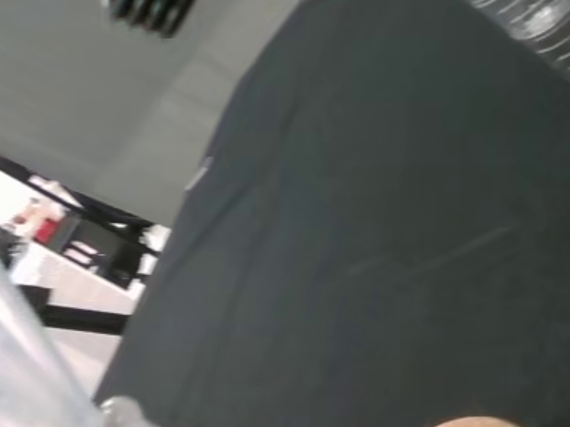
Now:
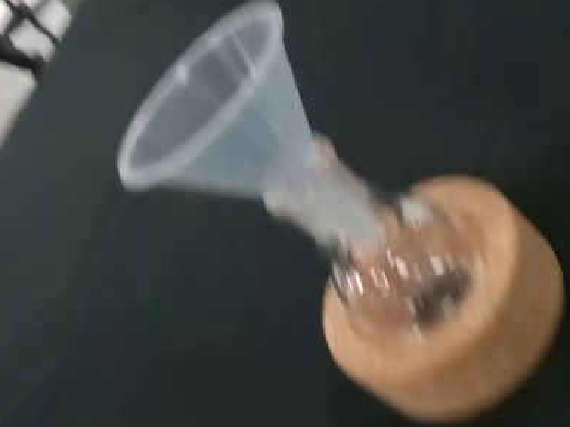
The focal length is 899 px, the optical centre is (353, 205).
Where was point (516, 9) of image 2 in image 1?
[566, 144]
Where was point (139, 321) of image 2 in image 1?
out of view
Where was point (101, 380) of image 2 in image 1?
out of view
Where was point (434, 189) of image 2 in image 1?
out of view
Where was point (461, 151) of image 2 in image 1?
[509, 376]
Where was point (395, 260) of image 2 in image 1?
out of view
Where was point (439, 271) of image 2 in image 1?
out of view
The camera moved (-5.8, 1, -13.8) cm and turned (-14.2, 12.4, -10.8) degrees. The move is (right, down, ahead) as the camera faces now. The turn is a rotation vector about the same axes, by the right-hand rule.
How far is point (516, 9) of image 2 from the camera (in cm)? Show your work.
Match in image 1: (566, 144)
Lens distortion: small
With the camera's turn undone = (566, 144) rotated by (14.2, -12.4, 10.8) degrees = (402, -59)
Shift in x = 402 - 516 = -114 px
Pixels from centre = 402 - 353 = 49 px
Depth = (focal length × move right - pixels from centre × move ahead) / shift = (899 × (-5.8) - 49 × (-13.8)) / (-114) = (-5214.2 - (-676.2)) / (-114) = -4538 / (-114) = 39.8 cm
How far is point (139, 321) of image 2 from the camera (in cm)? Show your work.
Match in image 1: out of view, so can't triangulate
Estimated depth ≈ 44.8 cm
